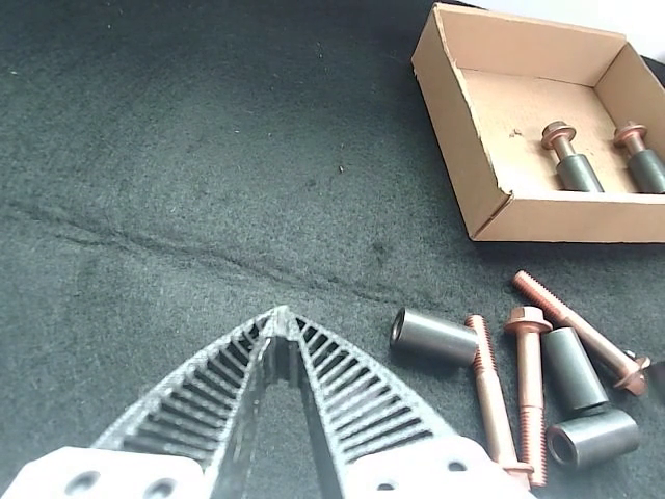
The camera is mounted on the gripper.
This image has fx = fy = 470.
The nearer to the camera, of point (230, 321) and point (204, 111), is point (230, 321).
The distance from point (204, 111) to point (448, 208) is 14 cm.
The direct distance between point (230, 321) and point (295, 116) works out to 13 cm.
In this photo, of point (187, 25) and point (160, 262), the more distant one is point (187, 25).
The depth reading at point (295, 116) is 26 cm.
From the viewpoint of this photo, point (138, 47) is 26 cm away.
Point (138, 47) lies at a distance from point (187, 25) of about 4 cm.
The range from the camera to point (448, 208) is 26 cm.
